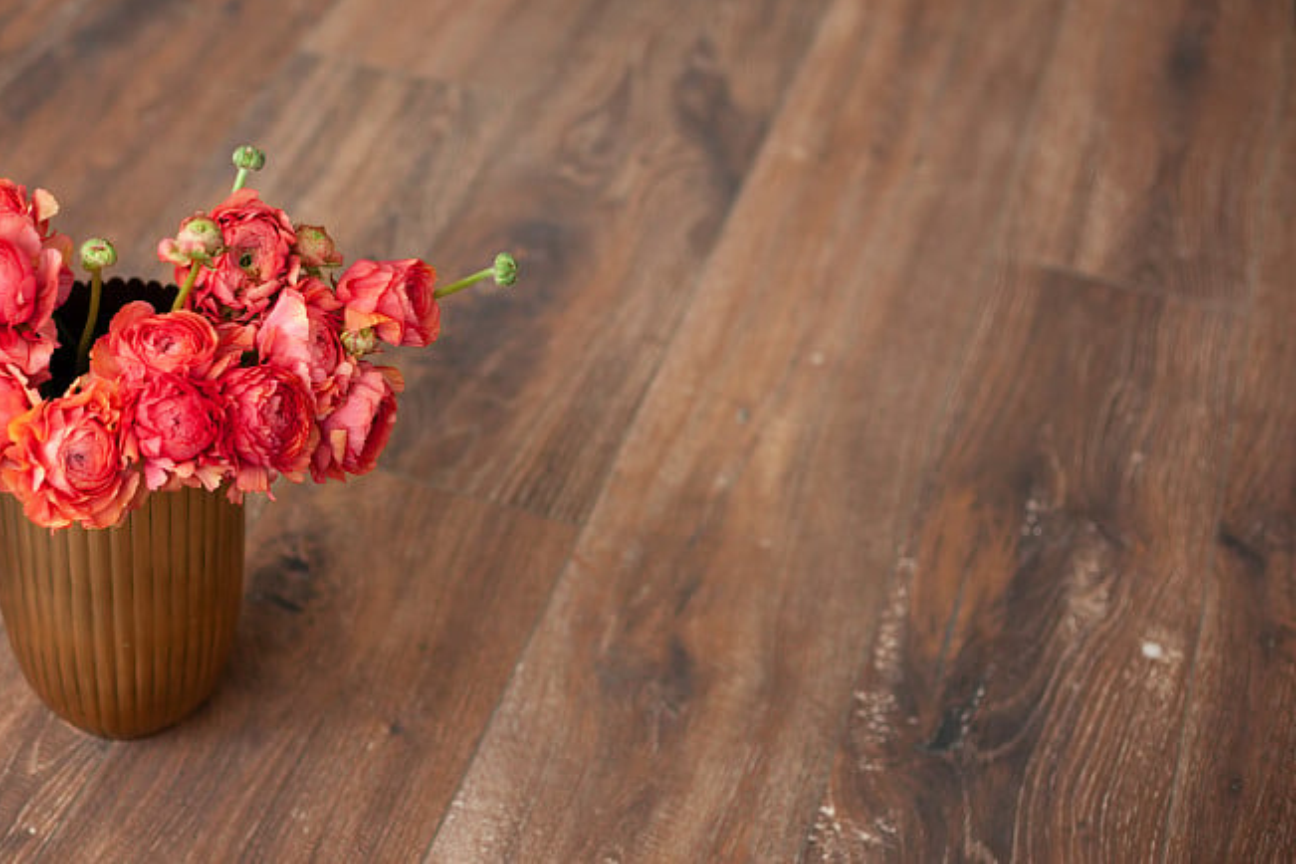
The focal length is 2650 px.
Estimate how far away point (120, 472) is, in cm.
112.9
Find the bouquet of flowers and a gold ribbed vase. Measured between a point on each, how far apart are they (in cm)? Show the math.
Bouquet of flowers: pixel (114, 343), depth ≈ 114.0 cm
Gold ribbed vase: pixel (122, 608), depth ≈ 125.2 cm
Gap across the image ≈ 12.6 cm
Depth gap = 125.2 - 114.0 = 11.2 cm
Total distance = √(gap across the image² + depth gap²) = √(12.6² + 11.2²) = 16.9 cm
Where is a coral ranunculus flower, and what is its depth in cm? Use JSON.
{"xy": [72, 458], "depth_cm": 111.8}
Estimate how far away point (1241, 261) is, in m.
1.77
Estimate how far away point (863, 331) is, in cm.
166.7
